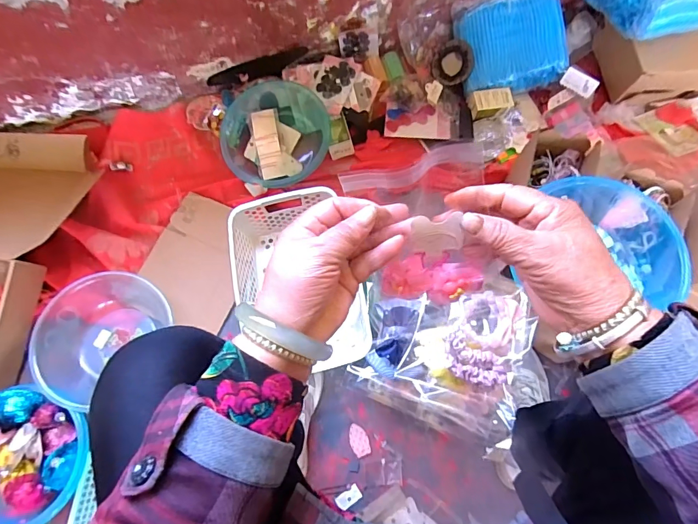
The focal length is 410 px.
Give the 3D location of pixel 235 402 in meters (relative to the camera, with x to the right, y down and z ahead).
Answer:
(-0.072, 0.089, 0.262)

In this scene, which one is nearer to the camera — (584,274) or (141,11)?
(584,274)

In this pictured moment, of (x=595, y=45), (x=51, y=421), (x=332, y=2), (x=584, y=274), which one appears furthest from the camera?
(x=595, y=45)

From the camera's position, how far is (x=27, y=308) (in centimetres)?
77.6

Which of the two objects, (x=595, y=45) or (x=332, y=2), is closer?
(x=332, y=2)

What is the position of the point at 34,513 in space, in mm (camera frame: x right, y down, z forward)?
(-502, 401, 662)

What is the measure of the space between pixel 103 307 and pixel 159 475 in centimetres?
63.1

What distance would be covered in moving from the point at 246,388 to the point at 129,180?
79.6cm

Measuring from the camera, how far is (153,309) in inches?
30.67

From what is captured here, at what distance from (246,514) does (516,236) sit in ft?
0.821

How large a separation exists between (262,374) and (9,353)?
0.745 metres

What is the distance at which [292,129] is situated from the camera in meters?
0.895

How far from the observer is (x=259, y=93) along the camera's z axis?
0.903 m

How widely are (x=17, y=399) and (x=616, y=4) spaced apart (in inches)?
51.96

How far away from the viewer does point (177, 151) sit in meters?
0.935

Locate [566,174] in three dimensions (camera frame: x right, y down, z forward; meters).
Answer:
(0.367, -0.148, 0.701)

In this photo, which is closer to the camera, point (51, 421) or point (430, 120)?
point (51, 421)

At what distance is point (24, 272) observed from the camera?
0.760 meters

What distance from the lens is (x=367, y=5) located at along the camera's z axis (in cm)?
85.7

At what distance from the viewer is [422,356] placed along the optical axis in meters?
0.517

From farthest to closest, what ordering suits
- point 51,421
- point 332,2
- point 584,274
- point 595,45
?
point 595,45 > point 332,2 > point 51,421 > point 584,274

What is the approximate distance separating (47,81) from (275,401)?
931mm

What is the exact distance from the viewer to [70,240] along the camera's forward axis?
0.825m
